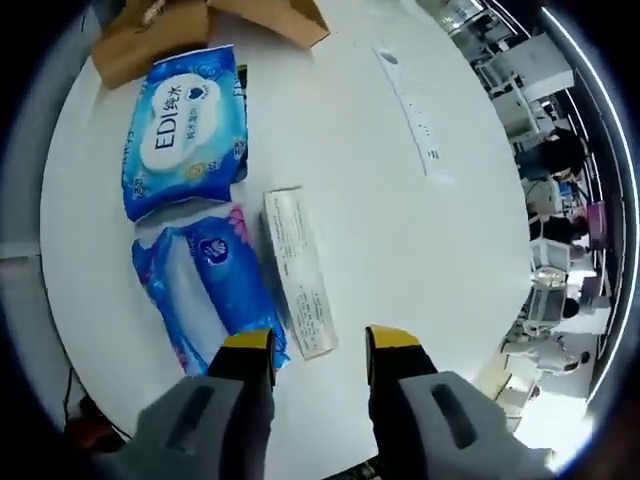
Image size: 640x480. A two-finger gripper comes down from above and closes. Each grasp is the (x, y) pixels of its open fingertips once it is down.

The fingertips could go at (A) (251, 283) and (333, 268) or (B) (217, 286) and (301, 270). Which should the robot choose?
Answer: A

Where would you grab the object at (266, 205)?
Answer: [[260, 283], [323, 265]]

